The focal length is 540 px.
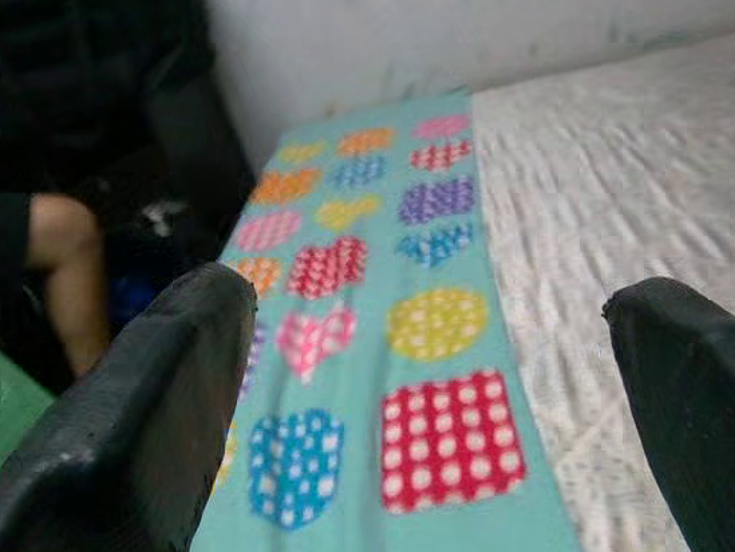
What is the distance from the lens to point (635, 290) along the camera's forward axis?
0.095 meters

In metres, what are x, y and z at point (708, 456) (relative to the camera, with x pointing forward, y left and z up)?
(0.071, -0.047, -0.025)

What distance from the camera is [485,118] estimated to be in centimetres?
118.1

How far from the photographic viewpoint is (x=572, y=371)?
1.846 feet

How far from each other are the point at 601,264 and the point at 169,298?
68.9cm

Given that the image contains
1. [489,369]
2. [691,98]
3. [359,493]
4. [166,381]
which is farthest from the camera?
[691,98]

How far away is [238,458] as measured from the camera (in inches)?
22.80

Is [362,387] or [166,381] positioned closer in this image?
[166,381]

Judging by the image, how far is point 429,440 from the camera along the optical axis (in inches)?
21.09

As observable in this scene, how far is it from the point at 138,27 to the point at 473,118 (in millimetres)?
699

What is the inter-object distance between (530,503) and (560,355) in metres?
0.181

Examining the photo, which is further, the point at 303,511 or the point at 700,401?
the point at 303,511

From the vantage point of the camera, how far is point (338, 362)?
0.662 m

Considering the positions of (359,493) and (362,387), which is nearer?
(359,493)

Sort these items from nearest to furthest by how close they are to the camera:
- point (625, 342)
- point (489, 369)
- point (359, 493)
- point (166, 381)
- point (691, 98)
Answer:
point (166, 381)
point (625, 342)
point (359, 493)
point (489, 369)
point (691, 98)

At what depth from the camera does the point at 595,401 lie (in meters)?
0.526

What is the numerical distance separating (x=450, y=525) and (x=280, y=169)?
2.988ft

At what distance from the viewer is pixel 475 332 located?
64.3cm

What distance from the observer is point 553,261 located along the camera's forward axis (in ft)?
2.350

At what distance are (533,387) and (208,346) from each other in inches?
20.96

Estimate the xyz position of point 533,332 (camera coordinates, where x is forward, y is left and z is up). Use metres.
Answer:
(0.622, -0.194, -0.067)

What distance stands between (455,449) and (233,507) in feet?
0.740

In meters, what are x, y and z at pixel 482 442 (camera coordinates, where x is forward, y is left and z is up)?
(0.517, -0.112, -0.162)
